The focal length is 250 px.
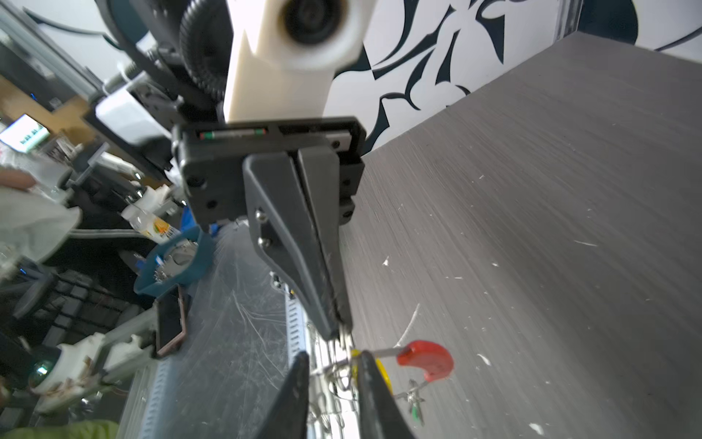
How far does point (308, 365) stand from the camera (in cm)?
8.7

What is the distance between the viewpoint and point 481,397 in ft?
1.024

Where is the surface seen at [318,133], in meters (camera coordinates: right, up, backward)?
(-0.009, 0.045, -0.133)

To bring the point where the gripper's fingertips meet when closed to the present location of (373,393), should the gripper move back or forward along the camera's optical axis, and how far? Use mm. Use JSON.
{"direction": "back", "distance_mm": 24}

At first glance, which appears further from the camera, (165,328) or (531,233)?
(165,328)

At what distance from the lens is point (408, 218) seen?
0.507 metres

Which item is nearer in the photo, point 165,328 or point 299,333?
point 299,333

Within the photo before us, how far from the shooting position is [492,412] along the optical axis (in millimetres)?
300

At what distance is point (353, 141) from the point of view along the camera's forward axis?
14.9cm

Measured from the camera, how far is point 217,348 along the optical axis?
0.547m

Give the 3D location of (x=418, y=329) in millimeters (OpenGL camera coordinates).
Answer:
(131, -158, -388)

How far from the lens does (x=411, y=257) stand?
1.508 feet

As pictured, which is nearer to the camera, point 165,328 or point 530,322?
point 530,322

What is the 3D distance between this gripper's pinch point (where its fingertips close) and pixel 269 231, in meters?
0.070

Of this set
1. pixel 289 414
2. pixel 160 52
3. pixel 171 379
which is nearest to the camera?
pixel 289 414

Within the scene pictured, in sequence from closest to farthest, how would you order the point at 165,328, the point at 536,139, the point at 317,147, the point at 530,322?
1. the point at 317,147
2. the point at 530,322
3. the point at 536,139
4. the point at 165,328

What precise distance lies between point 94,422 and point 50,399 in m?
0.160

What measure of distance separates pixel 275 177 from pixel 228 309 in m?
0.582

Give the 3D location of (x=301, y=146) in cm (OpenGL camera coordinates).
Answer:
(-1.6, 3.4, -11.9)

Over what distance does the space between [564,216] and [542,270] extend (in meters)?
0.095

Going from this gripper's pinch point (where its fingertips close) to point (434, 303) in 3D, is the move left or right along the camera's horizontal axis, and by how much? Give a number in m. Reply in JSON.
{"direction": "right", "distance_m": 0.163}

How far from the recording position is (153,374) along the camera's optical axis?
0.591m

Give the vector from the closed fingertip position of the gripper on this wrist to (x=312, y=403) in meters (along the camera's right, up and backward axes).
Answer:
(-0.032, -0.202, -0.272)

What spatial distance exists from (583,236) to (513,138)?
0.749ft

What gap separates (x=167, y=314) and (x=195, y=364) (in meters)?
0.179

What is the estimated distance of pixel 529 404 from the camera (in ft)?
0.950

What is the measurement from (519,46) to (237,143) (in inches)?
33.26
